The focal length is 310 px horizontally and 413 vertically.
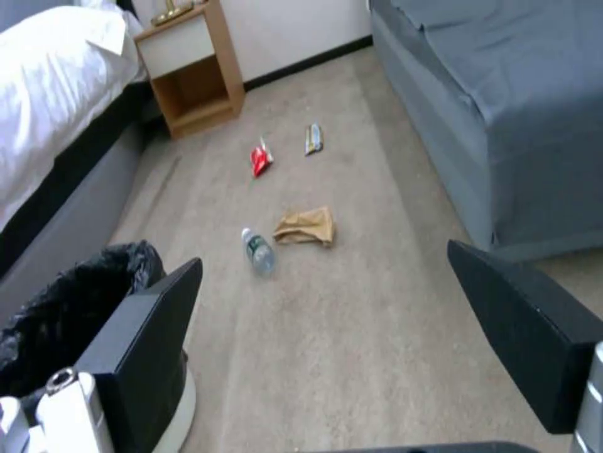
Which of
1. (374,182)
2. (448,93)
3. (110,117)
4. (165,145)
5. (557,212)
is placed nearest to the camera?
(557,212)

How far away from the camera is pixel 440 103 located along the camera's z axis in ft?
2.298

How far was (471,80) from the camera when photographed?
21.58 inches

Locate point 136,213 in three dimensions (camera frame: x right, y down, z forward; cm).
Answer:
(-70.6, -3.4, 132.8)

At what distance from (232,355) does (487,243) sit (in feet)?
1.854

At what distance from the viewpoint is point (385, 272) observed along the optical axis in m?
0.738

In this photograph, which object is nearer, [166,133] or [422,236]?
[422,236]

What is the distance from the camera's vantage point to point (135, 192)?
1.467m

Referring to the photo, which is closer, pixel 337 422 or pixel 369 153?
pixel 337 422

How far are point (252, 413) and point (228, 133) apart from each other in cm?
121.7

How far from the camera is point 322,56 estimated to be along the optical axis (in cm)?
189.5

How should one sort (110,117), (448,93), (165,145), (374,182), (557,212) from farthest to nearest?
(165,145) > (110,117) > (374,182) > (448,93) > (557,212)

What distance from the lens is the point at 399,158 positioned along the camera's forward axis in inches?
40.39

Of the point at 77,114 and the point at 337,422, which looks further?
the point at 77,114

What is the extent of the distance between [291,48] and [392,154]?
3.582 ft

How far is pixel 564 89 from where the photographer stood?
0.448 m

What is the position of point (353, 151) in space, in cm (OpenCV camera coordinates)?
(19.1, -19.7, 113.5)

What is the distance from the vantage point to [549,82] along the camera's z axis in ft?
1.513

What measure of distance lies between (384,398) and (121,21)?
1.480 m

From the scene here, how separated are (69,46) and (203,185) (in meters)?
0.638

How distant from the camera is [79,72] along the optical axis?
3.913 feet

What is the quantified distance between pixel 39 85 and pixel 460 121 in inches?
49.86

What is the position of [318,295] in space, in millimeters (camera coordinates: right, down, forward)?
(43, 129, 751)
